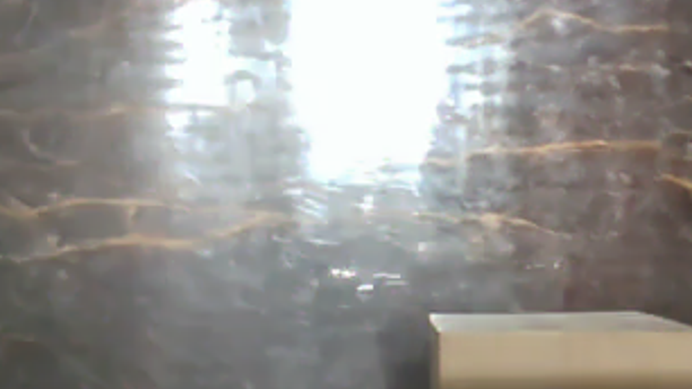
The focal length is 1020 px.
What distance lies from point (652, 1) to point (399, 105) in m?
0.096

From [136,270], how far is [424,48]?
128 millimetres

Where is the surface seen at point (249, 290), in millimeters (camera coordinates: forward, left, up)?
(364, 34, -34)

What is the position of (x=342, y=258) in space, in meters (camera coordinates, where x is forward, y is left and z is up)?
(0.363, 0.001, -0.023)

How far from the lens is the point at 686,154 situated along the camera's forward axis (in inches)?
14.09

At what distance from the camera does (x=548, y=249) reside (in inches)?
14.20

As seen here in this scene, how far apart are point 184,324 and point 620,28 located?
7.33 inches

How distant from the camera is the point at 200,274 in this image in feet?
1.195

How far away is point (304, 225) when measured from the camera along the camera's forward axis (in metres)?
0.363

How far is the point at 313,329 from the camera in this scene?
0.363 meters

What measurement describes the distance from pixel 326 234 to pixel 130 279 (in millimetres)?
71

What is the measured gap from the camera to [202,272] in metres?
0.364

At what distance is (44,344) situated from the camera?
1.201 ft

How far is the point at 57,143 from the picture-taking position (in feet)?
1.199

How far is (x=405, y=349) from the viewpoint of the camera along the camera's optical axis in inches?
14.27

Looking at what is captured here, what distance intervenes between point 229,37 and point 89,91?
2.09 inches

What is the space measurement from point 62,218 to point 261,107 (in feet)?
0.264

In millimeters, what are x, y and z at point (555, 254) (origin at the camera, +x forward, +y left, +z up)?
(360, -74, -21)
